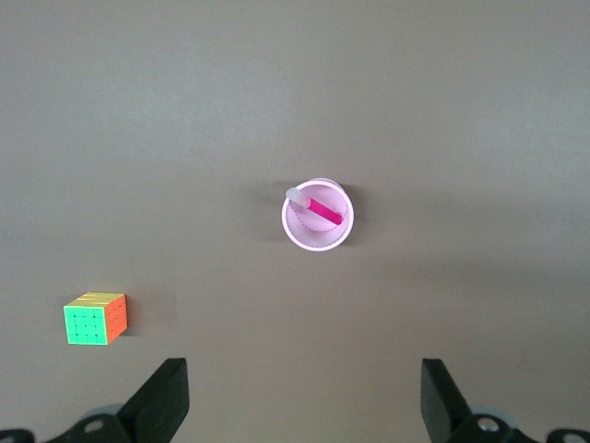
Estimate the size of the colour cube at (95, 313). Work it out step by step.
True span ≈ 7.8 cm
Opposite edges: (95, 293), (95, 344)
Span in pixels = 344 − 293 = 51 px
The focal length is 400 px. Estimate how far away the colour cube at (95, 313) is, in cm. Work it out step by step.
Depth = focal length × true span ÷ span in pixels = 400 × 7.8 ÷ 51 = 61.2 cm
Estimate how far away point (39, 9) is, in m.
0.544
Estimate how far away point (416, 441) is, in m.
0.672
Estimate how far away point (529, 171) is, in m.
0.579
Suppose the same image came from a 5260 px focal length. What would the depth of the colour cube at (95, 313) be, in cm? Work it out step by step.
Depth = focal length × true span ÷ span in pixels = 5260 × 7.8 ÷ 51 = 804.5 cm
